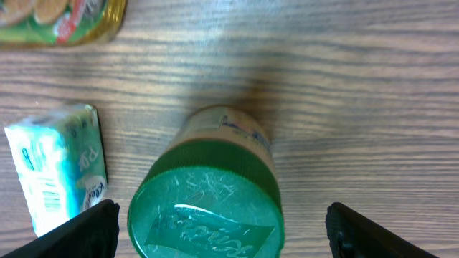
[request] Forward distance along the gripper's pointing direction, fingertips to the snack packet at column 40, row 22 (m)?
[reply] 0.032m.
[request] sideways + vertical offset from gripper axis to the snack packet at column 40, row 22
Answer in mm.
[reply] 77mm to the left, 71mm up.
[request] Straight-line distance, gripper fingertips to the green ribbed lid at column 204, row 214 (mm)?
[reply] 13mm.
